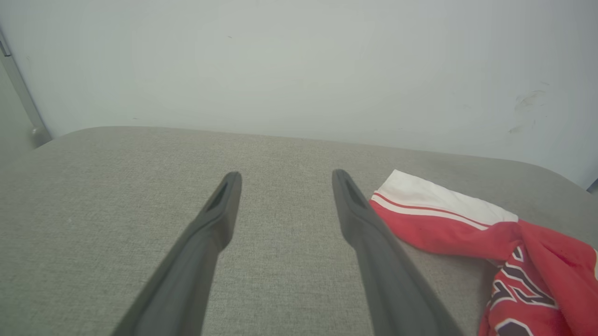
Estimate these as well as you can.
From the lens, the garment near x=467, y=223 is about 0.241 m away.
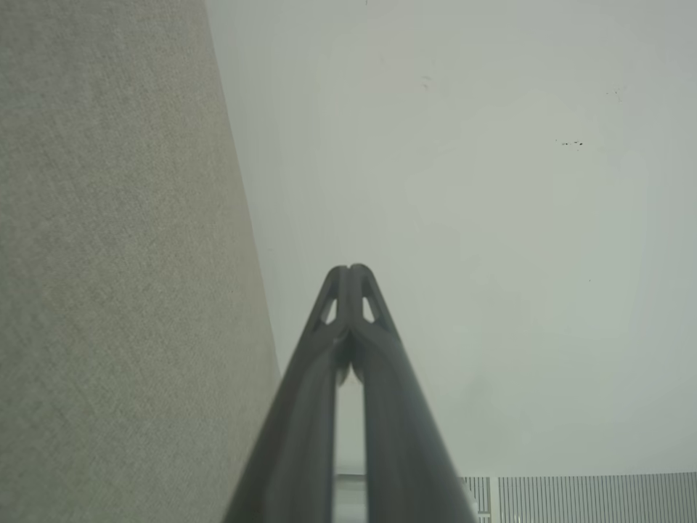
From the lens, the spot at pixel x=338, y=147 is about 0.591 m away.
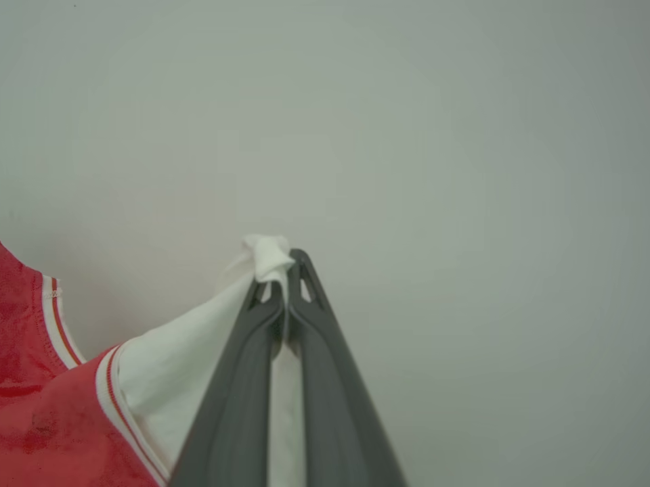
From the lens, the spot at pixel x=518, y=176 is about 0.281 m away.
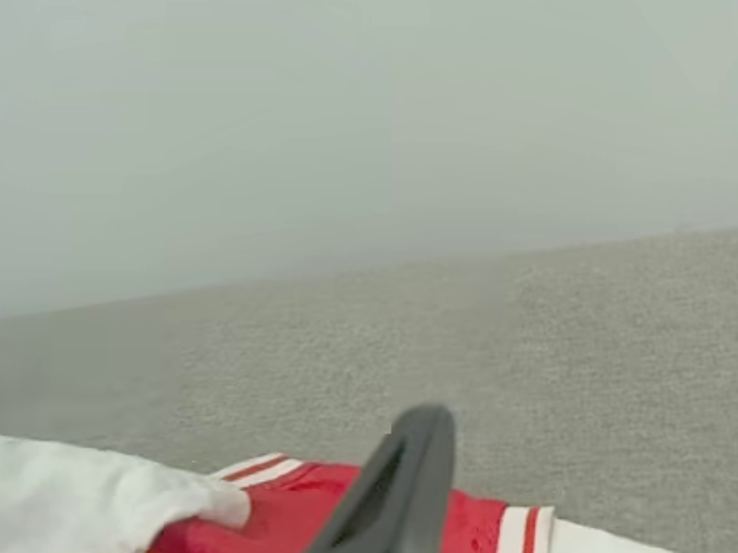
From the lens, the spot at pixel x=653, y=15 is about 0.561 m away.
